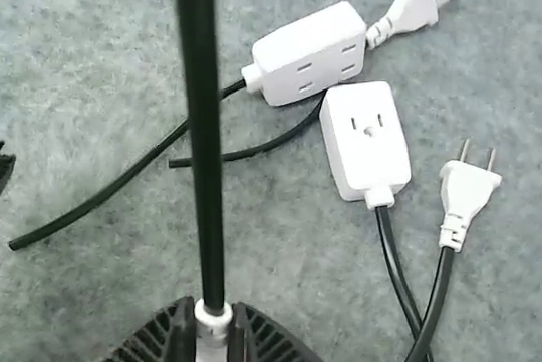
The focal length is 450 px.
Question: check: width of the single socket @ x=367, y=136 < 3 inches? True or false?
Answer: True

Question: Give me a length estimate for the single socket @ x=367, y=136.
Answer: 2.2 inches

Question: How long would a straight line from the triple socket @ x=305, y=65 to the single socket @ x=367, y=136 be?
Answer: 1.7 inches

